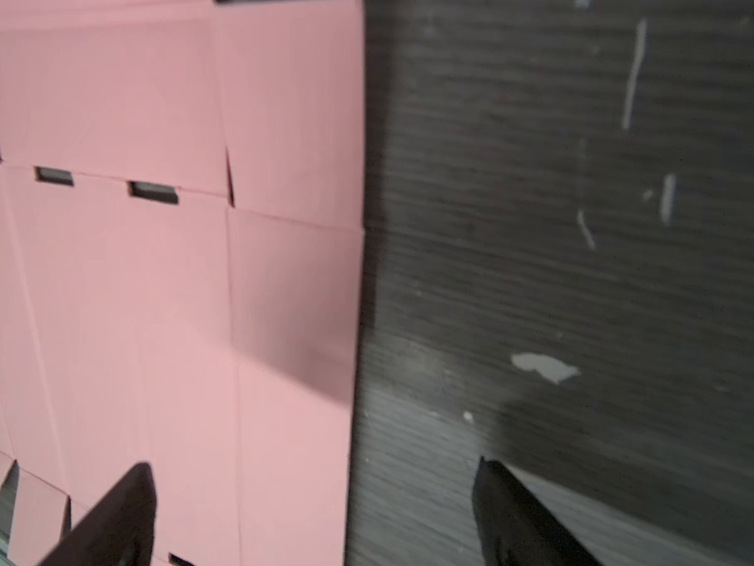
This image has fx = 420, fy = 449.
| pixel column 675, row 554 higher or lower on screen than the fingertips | lower |
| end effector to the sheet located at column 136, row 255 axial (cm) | 5.3 |
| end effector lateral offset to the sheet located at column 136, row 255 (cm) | left by 5.4 |
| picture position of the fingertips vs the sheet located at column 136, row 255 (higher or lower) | lower |
